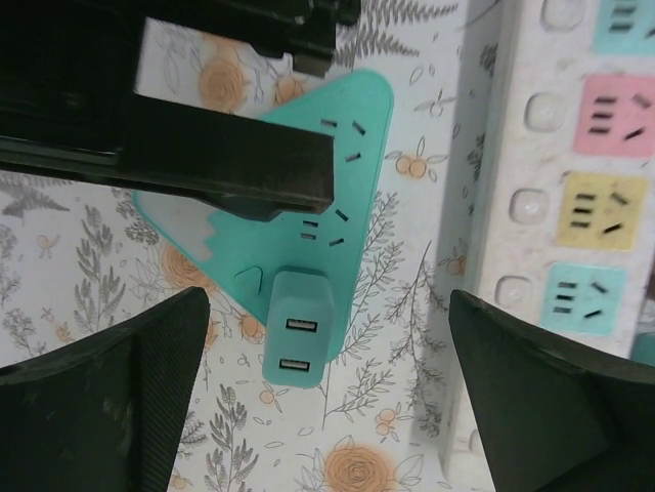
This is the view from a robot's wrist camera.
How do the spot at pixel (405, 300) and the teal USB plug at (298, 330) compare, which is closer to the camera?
the teal USB plug at (298, 330)

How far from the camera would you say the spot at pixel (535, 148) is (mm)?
180 millimeters

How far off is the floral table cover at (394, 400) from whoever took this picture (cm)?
24.7 centimeters

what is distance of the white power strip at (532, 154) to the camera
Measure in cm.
18.1 centimeters

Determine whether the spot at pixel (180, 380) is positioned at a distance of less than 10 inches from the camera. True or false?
true

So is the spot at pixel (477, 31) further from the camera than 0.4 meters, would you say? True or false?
false

